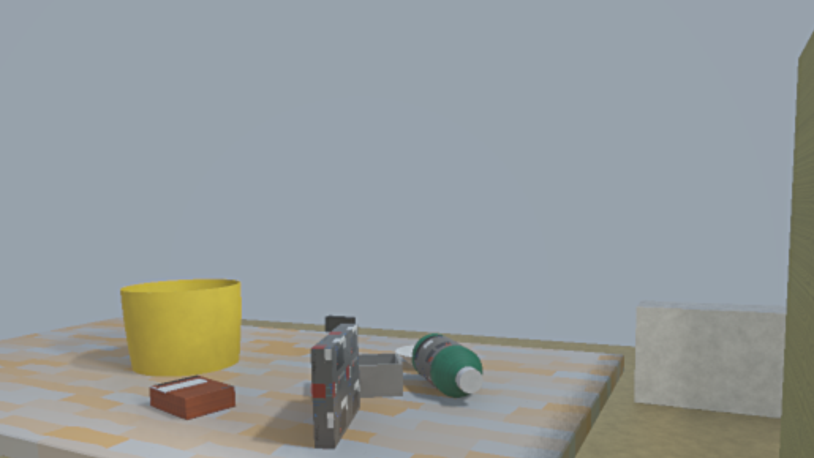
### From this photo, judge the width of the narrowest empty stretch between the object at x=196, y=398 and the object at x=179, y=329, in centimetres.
11.1

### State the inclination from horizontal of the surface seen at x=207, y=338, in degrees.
85

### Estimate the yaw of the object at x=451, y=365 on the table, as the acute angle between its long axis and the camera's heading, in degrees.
16

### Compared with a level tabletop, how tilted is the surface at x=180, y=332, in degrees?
86

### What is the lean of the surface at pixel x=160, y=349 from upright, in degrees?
6

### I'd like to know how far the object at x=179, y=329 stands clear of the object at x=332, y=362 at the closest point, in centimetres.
28.7

